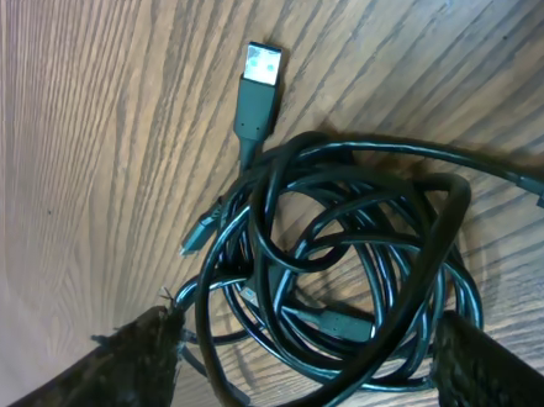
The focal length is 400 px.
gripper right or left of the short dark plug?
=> Right
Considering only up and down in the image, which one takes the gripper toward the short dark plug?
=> Up
